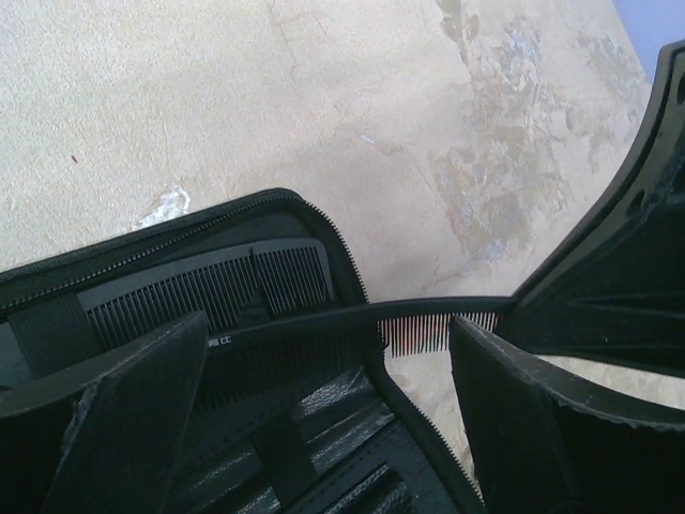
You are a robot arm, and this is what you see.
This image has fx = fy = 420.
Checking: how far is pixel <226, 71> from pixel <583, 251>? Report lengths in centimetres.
around 17.1 centimetres

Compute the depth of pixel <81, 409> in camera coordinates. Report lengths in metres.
around 0.078 metres

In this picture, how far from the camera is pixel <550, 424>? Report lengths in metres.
around 0.076 metres

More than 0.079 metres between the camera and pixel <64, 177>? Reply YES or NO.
YES

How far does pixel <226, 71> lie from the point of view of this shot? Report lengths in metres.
around 0.194 metres

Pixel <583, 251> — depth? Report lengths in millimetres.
around 144 millimetres

